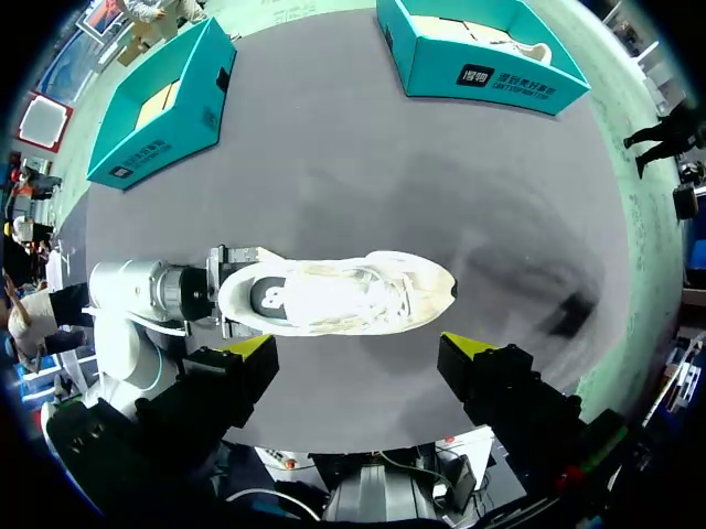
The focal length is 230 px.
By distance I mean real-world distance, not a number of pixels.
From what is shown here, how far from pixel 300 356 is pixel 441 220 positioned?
11.60 inches

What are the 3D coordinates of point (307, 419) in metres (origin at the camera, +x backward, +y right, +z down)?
(-0.325, -0.088, 0.288)

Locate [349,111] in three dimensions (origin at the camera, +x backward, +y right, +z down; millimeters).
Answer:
(-335, -15, -234)

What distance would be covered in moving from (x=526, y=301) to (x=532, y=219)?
5.43 inches

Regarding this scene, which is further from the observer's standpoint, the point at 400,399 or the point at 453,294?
the point at 400,399

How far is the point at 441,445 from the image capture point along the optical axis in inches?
20.12

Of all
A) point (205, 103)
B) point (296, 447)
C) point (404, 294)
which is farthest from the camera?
point (296, 447)

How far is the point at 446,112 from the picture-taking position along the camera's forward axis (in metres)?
0.325

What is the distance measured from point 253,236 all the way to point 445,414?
1.436 feet

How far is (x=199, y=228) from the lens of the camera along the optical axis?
13.54 inches

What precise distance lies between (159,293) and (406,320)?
0.334 metres

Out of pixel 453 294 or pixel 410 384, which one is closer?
pixel 453 294

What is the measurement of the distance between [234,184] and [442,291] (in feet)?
1.167

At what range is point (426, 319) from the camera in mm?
265

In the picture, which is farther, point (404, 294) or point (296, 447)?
point (296, 447)

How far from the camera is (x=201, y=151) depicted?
1.142 ft

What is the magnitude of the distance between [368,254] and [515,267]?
239 millimetres

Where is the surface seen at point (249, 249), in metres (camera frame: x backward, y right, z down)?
(-0.294, -0.147, -0.006)

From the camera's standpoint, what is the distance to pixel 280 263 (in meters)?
0.247

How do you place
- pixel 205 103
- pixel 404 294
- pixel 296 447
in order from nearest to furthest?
1. pixel 404 294
2. pixel 205 103
3. pixel 296 447

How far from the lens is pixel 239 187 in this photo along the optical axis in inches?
13.43

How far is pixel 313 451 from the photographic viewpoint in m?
0.322

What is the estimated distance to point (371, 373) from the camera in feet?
1.058
